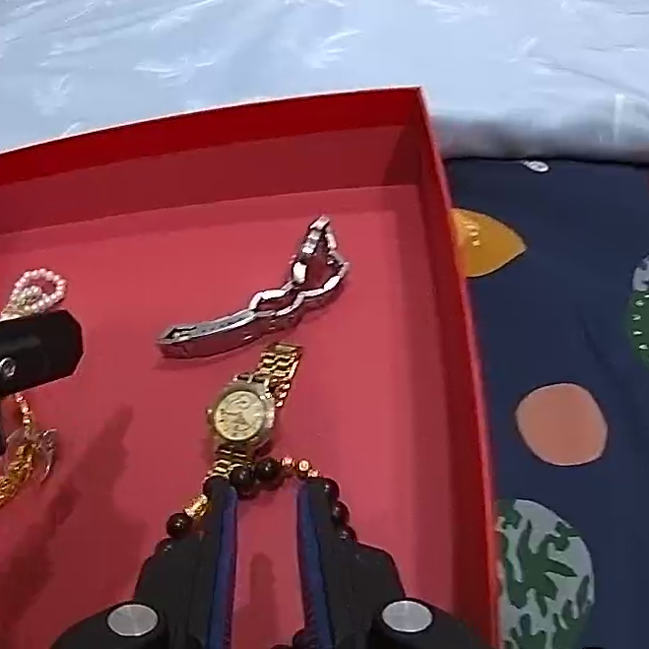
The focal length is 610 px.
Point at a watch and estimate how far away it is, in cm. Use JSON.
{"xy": [241, 417], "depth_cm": 18.7}
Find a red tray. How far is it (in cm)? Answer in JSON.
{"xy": [160, 221], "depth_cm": 27.7}
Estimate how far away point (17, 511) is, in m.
0.20
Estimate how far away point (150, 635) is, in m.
0.07
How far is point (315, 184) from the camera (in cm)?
26.3
